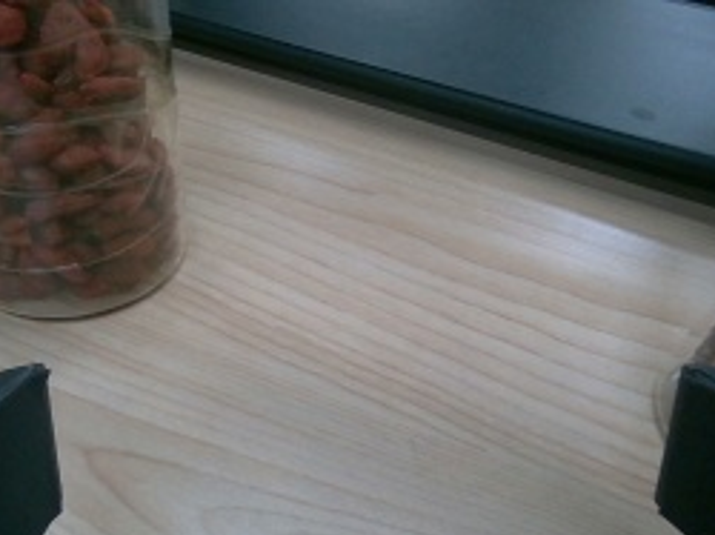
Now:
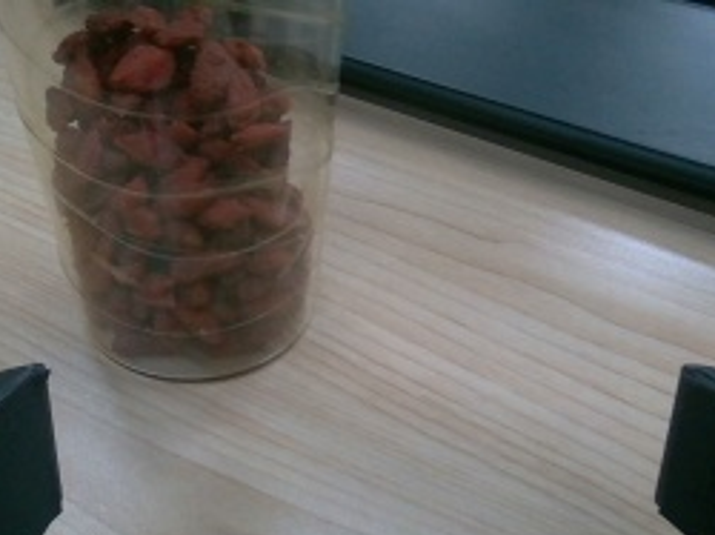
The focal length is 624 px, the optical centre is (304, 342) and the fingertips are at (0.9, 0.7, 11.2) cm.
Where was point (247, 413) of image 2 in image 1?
[112, 346]
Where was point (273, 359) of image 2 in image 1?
[140, 298]
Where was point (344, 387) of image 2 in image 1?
[206, 321]
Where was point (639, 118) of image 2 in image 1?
[512, 80]
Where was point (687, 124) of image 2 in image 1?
[555, 84]
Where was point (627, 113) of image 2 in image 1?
[502, 75]
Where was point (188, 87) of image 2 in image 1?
[38, 43]
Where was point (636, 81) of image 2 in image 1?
[513, 47]
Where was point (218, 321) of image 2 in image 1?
[78, 259]
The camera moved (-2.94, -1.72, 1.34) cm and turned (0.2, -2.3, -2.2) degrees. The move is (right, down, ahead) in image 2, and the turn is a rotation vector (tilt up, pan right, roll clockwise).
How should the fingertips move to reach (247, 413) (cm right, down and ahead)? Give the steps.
Same point in image 1: (112, 346)
Lens distortion: small
With the camera's turn undone = (112, 346) rotated by (-0.2, 2.3, 2.2) degrees = (139, 341)
Disparity in x = 139 − 247 = -108 px
Pixels from centre = 139 − 304 = -165 px
Depth = (focal length × move right − pixels from centre × move ahead) / disparity = (624 × (-2.94) − (-165) × 1.34) / (-108) = (-1834.56 − (-221.1)) / (-108) = -1613.46 / (-108) = 14.9 cm
Right of the camera = (x − centre x) × depth / focal length = (247 − 304) × 14.9 / 624 = -1.4 cm
Down from the camera = (y − centre y) × depth / focal length = (413 − 342) × 14.9 / 624 = 1.7 cm
From the fingertips = (right, down, depth) − fingertips = (-1.4, 1.7, 14.9) − (0.9, 0.7, 11.2) = (-2.3, 1.0, 3.7) cm
Would closing now pinch that exact spot? no
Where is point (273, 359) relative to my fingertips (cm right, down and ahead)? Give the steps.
Same point in image 1: (140, 298)
Lens distortion: small
With the camera's turn undone = (140, 298) rotated by (-0.2, 2.3, 2.2) degrees = (168, 295)
Disparity in x = 168 − 273 = -105 px
Pixels from centre = 168 − 304 = -136 px
Depth = (focal length × move right − pixels from centre × move ahead) / disparity = (624 × (-2.94) − (-136) × 1.34) / (-105) = (-1834.56 − (-182.24)) / (-105) = -1652.32 / (-105) = 15.7 cm
Right of the camera = (x − centre x) × depth / focal length = (273 − 304) × 15.7 / 624 = -0.8 cm
Down from the camera = (y − centre y) × depth / focal length = (359 − 342) × 15.7 / 624 = 0.4 cm
From the fingertips = (right, down, depth) − fingertips = (-0.8, 0.4, 15.7) − (0.9, 0.7, 11.2) = (-1.7, -0.3, 4.5) cm
Would closing now pinch that exact spot? no
